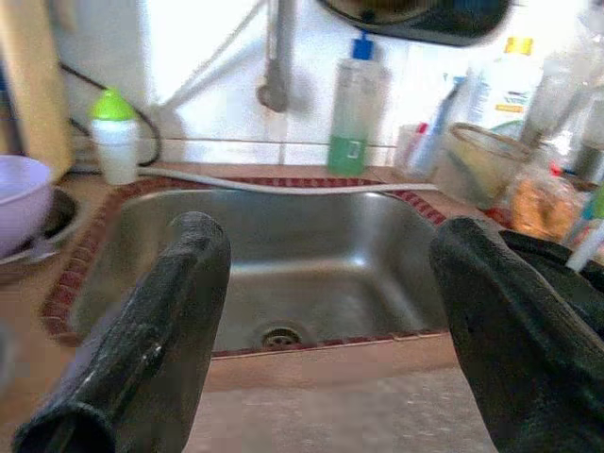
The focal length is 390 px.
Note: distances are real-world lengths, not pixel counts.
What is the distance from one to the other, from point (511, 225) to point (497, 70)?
0.852ft

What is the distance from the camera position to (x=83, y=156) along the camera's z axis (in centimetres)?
52.3

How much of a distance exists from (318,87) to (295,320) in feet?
1.139

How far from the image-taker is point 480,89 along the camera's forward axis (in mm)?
618

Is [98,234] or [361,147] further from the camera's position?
[361,147]

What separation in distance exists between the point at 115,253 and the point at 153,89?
24.8 cm

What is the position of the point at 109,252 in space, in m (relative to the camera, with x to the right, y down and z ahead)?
(-0.197, 0.028, 0.384)

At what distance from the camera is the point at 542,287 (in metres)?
0.068

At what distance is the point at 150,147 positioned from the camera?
21.41 inches

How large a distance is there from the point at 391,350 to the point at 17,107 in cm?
39.4

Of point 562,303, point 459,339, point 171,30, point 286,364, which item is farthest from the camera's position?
point 171,30

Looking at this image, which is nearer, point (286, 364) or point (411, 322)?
point (286, 364)

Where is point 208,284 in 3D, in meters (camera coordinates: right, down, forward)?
(-0.020, 0.013, 0.081)

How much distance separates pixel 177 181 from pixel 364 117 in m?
0.286

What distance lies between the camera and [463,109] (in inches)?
25.54

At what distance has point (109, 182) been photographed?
1.540 feet

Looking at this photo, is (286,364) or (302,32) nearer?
(286,364)

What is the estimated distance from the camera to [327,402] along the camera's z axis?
0.218m

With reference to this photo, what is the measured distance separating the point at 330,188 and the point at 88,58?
0.361m

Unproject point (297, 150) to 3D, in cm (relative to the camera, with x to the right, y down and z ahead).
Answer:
(-1.2, -11.9, 61.7)

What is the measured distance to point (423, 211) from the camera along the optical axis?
1.711 ft

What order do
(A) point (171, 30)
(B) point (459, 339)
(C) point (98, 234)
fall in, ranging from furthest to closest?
(A) point (171, 30) → (C) point (98, 234) → (B) point (459, 339)

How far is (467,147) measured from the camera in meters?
0.510
